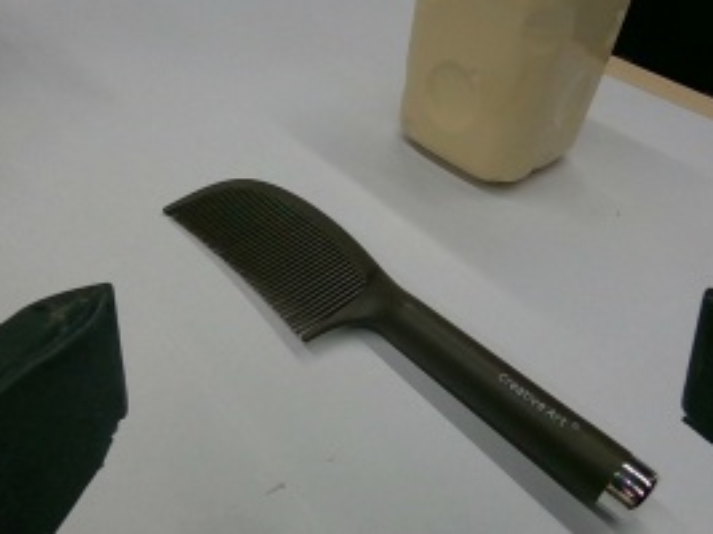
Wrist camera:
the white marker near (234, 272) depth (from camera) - not visible
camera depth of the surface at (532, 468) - 18.7 cm
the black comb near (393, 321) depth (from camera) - 21.3 cm
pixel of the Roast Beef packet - not in the image
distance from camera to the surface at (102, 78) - 35.7 cm
